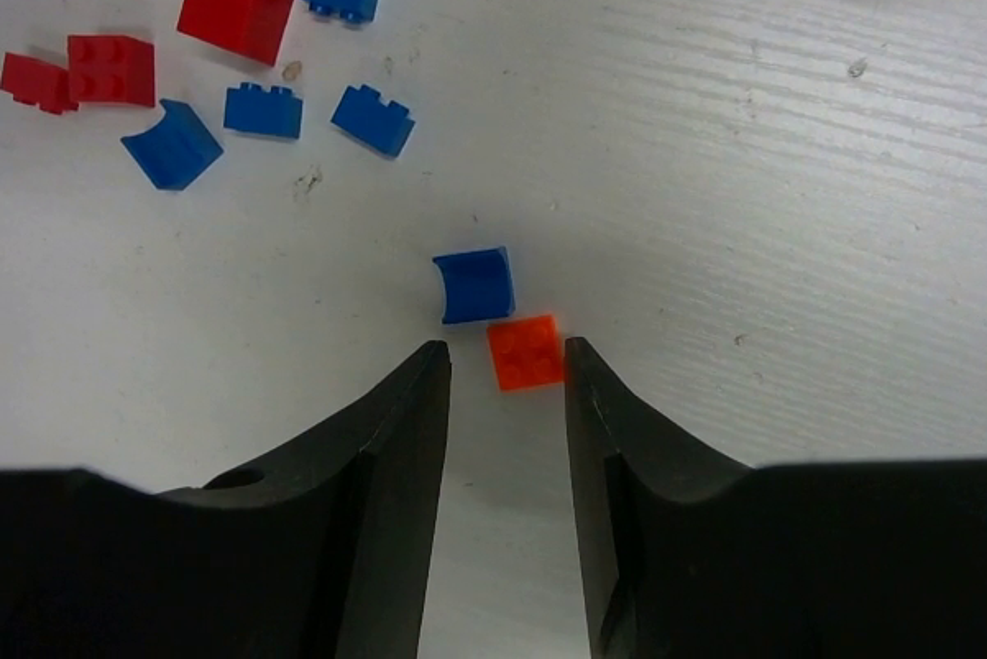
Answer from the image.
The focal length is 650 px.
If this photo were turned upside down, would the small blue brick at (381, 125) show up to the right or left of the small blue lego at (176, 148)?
left
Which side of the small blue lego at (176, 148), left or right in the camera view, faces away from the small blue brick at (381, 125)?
left
